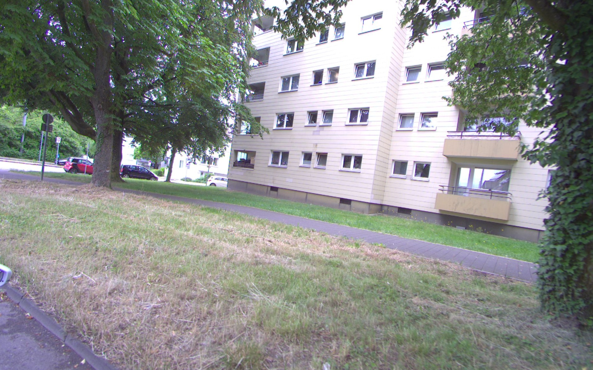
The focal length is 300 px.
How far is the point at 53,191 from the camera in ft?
31.6

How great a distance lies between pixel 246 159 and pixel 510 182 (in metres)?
19.3

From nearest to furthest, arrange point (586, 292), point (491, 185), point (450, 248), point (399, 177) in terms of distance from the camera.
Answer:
point (586, 292) < point (450, 248) < point (491, 185) < point (399, 177)

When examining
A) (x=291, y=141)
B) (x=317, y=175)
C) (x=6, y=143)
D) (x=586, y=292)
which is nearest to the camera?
(x=586, y=292)

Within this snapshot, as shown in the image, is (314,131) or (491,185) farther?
(314,131)

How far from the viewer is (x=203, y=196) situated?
15950mm

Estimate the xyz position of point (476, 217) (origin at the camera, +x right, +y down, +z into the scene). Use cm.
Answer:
(864, 114, 1477)

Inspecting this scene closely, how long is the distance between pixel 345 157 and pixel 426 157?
4748 millimetres

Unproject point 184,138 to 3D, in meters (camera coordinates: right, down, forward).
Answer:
(-8.15, -3.79, 22.00)

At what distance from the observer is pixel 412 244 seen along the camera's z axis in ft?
27.7

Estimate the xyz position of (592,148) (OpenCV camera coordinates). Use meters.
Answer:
(2.66, -0.39, 2.75)

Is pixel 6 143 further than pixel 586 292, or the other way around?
pixel 6 143

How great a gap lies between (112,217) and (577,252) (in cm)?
769

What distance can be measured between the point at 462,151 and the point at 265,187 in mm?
13201

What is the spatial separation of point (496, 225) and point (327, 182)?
904cm

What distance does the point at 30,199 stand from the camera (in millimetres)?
7362

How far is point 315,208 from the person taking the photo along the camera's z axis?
54.7 feet

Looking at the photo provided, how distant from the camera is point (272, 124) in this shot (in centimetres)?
2258

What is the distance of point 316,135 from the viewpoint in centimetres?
1974

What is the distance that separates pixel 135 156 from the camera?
67453 millimetres

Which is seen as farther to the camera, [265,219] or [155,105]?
[155,105]

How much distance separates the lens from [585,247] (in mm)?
2953

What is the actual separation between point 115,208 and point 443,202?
550 inches
